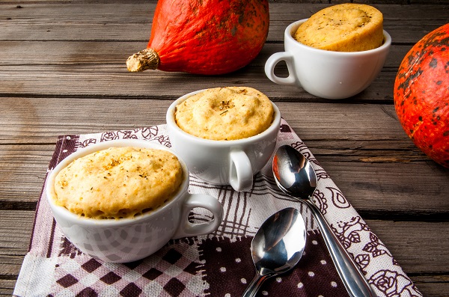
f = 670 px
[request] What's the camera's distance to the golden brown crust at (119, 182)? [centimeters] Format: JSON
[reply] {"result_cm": 45.3}
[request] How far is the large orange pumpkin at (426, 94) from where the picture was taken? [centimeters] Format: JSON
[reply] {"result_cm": 54.4}
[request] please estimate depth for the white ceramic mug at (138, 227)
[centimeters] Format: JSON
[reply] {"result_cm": 44.4}
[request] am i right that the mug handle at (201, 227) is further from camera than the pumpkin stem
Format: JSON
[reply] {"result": false}
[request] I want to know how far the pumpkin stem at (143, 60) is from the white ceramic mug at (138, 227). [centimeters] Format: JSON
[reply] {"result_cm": 30.0}
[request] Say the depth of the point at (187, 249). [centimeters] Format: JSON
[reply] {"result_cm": 49.0}
